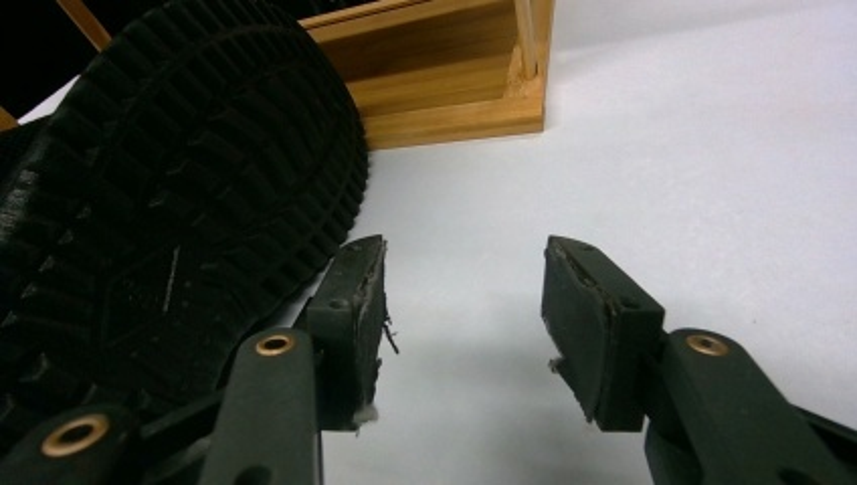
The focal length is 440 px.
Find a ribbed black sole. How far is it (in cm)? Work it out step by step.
Pixel: (186, 184)
Endpoints: (57, 110), (292, 294)
Size in the image = √((292 − 57)² + (294 − 110)²) = 298 px
True size ≈ 8.9 cm
Distance = focal length × true size / size in the image = 440 × 8.9 / 298 = 13.1 cm
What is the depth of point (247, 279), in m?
0.15
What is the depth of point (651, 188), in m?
0.17
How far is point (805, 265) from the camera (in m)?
0.13
